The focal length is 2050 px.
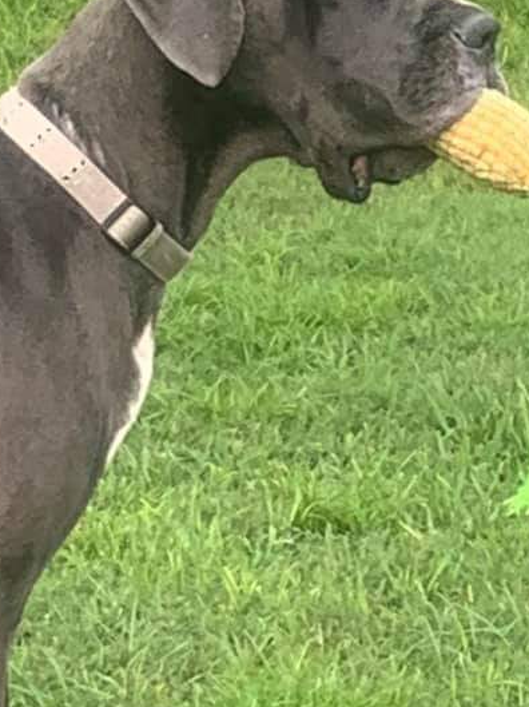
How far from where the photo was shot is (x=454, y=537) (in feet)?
16.2

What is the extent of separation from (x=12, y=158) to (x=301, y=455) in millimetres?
2406

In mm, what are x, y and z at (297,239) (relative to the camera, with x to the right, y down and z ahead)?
(113, -391, 7063)

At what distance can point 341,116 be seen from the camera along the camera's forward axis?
3.11 meters

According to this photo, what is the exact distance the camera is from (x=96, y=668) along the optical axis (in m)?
4.43

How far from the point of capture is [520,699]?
4.29 m

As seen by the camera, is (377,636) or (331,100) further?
(377,636)

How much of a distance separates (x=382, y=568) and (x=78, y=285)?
1920mm

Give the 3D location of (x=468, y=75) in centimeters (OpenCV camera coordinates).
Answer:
(31, -42, 307)

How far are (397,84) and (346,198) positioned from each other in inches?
9.0

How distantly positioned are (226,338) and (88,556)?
4.56ft

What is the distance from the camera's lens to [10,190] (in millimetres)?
3100

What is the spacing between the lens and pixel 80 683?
4345 mm

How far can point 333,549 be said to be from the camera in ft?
16.1

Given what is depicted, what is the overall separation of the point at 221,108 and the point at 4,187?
36cm

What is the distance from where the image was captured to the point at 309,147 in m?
3.17

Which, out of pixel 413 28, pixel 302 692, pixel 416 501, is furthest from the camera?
pixel 416 501

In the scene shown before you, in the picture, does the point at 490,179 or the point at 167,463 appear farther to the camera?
the point at 167,463

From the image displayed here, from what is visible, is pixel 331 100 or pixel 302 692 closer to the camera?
pixel 331 100

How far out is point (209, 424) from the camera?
18.5 ft

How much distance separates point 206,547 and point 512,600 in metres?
0.74

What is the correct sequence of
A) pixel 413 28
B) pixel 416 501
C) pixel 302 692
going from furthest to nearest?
pixel 416 501, pixel 302 692, pixel 413 28

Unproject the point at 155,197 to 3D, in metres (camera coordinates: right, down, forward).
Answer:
(-0.17, -0.24, 3.16)
